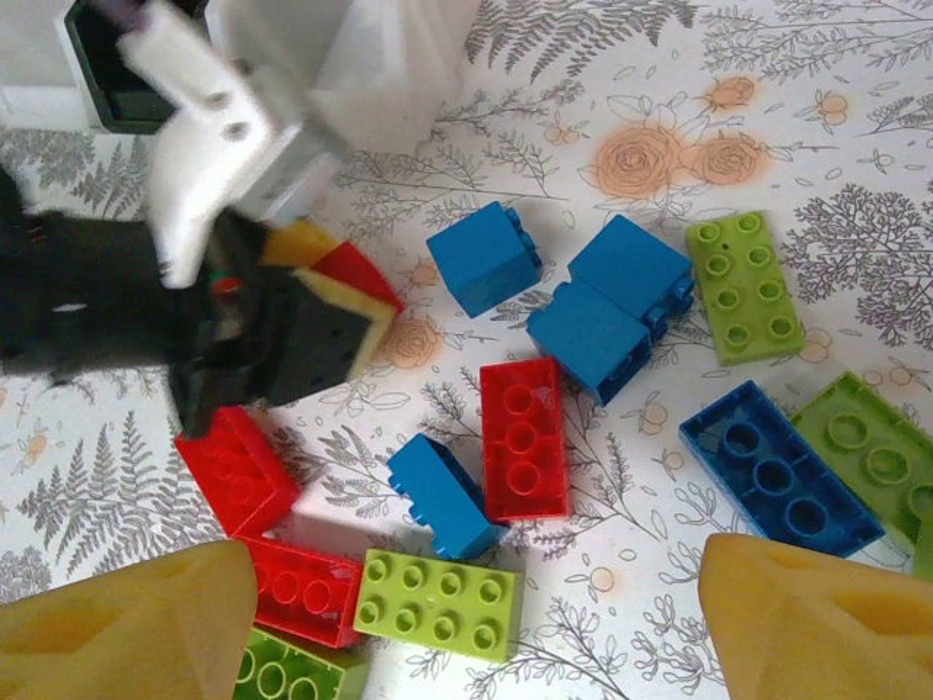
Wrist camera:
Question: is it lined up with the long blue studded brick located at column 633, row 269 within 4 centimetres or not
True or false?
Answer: false

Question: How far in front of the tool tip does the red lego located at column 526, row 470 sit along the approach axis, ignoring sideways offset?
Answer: It's 11.6 centimetres.

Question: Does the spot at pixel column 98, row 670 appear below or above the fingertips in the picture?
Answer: In the picture, the spot at pixel column 98, row 670 is below the fingertips.

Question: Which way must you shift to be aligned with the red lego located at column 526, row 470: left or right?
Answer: The red lego located at column 526, row 470? right.

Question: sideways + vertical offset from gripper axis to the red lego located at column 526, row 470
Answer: The gripper should go 2.2 centimetres to the right and 6.8 centimetres down.

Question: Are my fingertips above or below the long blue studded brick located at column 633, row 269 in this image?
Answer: The fingertips appear below the long blue studded brick located at column 633, row 269 in the image.

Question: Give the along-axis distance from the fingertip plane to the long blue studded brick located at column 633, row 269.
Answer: That'd be 15.0 centimetres.

